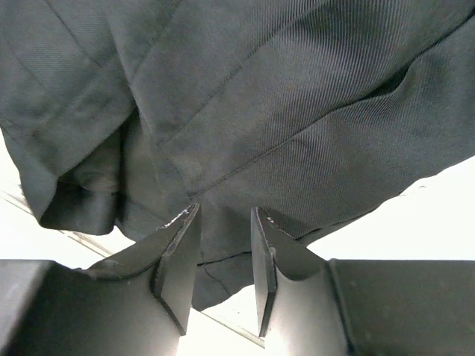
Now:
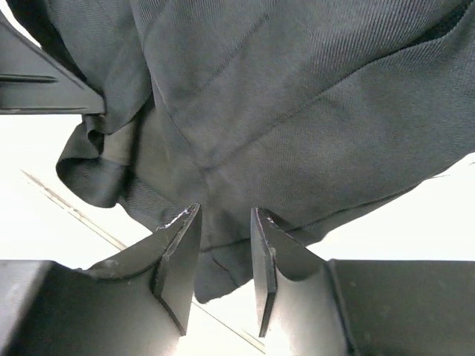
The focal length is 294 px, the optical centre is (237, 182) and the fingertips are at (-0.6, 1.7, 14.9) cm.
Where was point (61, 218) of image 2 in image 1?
[60, 241]
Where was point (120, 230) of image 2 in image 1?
[118, 248]
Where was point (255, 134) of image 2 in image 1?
[237, 168]
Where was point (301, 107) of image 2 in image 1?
[277, 147]
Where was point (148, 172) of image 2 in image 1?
[141, 195]
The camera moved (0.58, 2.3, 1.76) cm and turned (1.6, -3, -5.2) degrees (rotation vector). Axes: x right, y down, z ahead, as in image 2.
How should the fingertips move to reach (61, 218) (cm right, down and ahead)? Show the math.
In image 1: (60, 241)
Lens distortion: small
Without the rotation = (60, 241) rotated by (-1.6, 3, 5.2) degrees = (75, 232)
Disparity in x = 75 - 61 = 14 px
Pixels from centre = 75 - 237 = -162 px
Depth = (focal length * move right - pixels from centre * move ahead) / disparity = (294 * 0.58 - (-162) * 1.76) / 14 = (170.52 - (-285.12)) / 14 = 455.64 / 14 = 32.5 cm
Right of the camera ≈ -19.7 cm
Down from the camera ≈ 4.1 cm
From the fingertips = (right, down, depth) - fingertips = (-19.7, 4.1, 32.5) - (-0.6, 1.7, 14.9) = (-19.1, 2.4, 17.6) cm
If I closed now, would that point be between the fingertips? no
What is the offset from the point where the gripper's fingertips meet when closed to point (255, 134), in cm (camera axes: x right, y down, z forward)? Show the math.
In image 1: (237, 168)
Lens distortion: small
Without the rotation = (237, 168) rotated by (-1.6, 3, 5.2) degrees = (253, 177)
Disparity in y = 177 - 134 = 43 px
Pixels from centre = 177 - 182 = -5 px
Depth = (focal length * move down - pixels from centre * move ahead) / disparity = (294 * 2.3 - (-5) * 1.76) / 43 = (676.2 - (-8.8)) / 43 = 685 / 43 = 15.9 cm
Right of the camera = (x - centre x) * depth / focal length = (255 - 237) * 15.9 / 294 = 1.0 cm
Down from the camera = (y - centre y) * depth / focal length = (134 - 182) * 15.9 / 294 = -2.6 cm
From the fingertips = (right, down, depth) - fingertips = (1.0, -2.6, 15.9) - (-0.6, 1.7, 14.9) = (1.6, -4.3, 1.0) cm
If I closed now, would that point be between the fingertips? no
